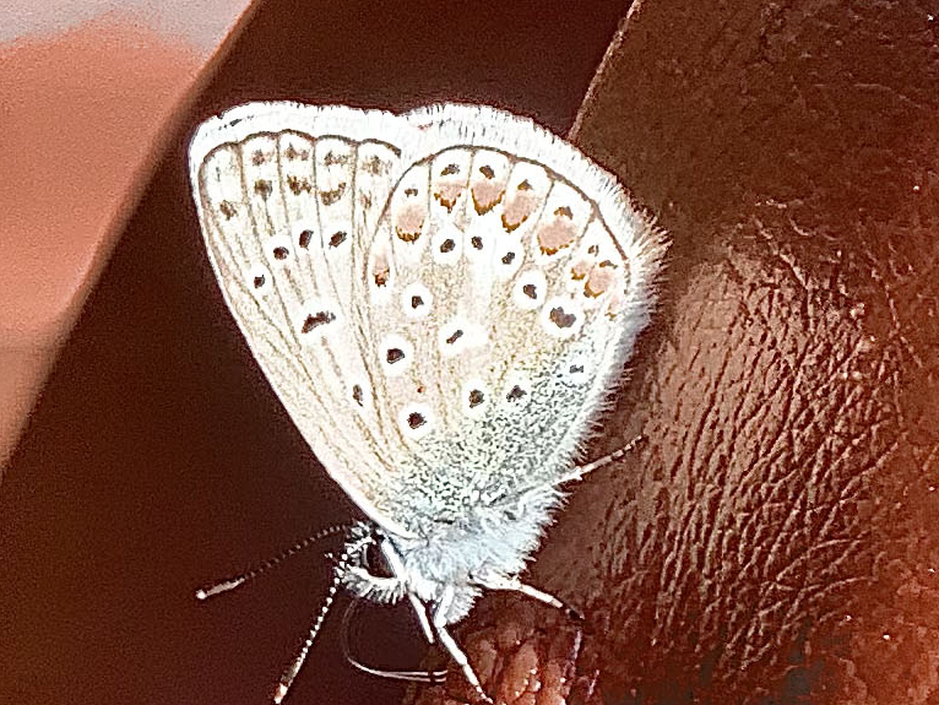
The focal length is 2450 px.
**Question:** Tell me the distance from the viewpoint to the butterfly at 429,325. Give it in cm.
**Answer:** Somewhere near 7.7 centimetres.

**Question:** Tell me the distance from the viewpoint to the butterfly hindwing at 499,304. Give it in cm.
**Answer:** Somewhere near 7.7 centimetres.

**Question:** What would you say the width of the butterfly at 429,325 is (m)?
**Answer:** Just about 0.013 metres.

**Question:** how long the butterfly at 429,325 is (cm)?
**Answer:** Looks like 1.9 centimetres.

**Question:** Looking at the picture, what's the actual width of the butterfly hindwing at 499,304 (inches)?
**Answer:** The butterfly hindwing at 499,304: about 0.3 inches.

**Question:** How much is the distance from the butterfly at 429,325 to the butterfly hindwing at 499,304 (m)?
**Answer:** It's about 0.002 metres.

